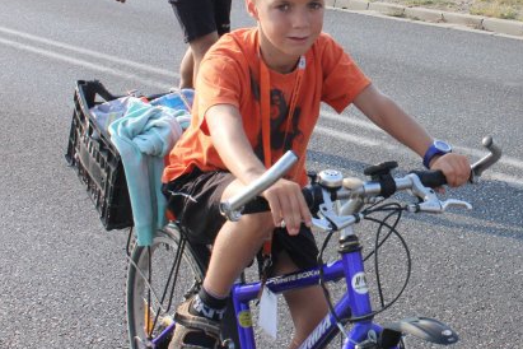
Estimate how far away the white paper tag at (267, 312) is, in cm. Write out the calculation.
Edges: (266, 286), (266, 335)
Actual size ≈ 13.0 cm
Size in pixels = 335 - 286 = 49 px
Focal length ≈ 1030 px
Distance = focal length × actual size / size in pixels = 1030 × 13.0 / 49 = 273.3 cm
